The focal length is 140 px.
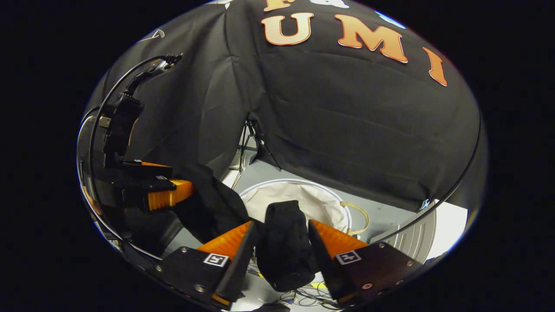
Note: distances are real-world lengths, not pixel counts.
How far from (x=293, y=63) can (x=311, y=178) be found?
3.042 feet

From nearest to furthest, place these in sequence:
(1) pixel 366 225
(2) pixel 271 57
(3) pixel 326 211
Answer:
1. (1) pixel 366 225
2. (3) pixel 326 211
3. (2) pixel 271 57

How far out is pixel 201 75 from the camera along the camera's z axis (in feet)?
2.15

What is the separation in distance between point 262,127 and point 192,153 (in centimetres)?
60.4

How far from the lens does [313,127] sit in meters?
0.81

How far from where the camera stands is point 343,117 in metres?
0.68

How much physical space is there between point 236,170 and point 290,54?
1.12 m

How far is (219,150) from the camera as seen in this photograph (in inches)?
43.29

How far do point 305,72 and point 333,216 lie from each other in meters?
0.79

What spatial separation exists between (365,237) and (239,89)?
4.613 feet

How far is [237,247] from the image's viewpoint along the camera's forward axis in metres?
0.09

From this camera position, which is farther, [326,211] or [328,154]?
[328,154]

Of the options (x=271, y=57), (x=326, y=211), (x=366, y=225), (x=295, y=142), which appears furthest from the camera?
(x=295, y=142)

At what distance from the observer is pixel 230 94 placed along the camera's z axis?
0.82 metres

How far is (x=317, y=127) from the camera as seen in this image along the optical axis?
0.80 metres

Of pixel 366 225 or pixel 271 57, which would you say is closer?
pixel 366 225

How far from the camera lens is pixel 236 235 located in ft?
0.35

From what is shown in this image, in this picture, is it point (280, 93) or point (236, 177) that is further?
point (236, 177)

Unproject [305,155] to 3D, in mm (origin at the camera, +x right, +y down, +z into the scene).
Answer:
(187, -32, 976)

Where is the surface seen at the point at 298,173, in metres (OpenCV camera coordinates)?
(0.158, 0.131, 1.100)

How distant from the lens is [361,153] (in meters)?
0.73

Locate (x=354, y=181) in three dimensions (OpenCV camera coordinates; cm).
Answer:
(54.4, 18.3, 87.6)

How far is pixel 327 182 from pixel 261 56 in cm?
111.4
